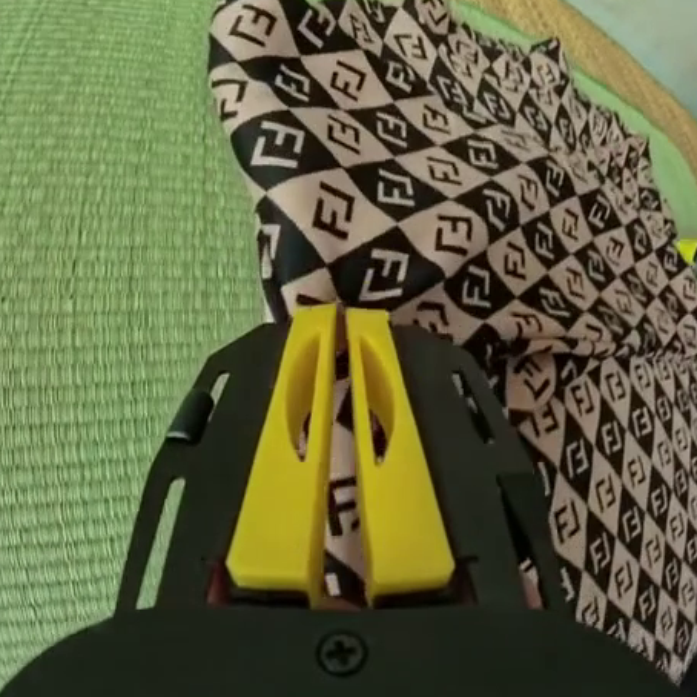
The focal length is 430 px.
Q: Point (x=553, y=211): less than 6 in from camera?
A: No
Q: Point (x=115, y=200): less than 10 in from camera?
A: Yes
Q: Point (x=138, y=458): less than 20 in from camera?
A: Yes
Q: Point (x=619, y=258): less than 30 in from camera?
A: Yes
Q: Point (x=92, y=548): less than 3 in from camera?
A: No
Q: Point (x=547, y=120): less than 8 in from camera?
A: No
